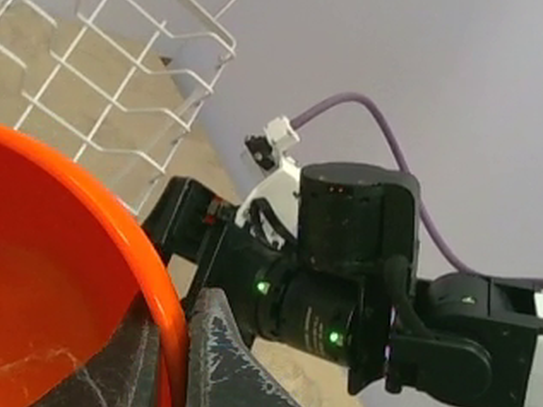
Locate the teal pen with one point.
Not in this picture

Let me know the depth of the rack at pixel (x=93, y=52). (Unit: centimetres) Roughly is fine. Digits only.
79

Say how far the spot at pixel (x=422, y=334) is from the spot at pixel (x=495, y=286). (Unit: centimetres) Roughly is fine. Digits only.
6

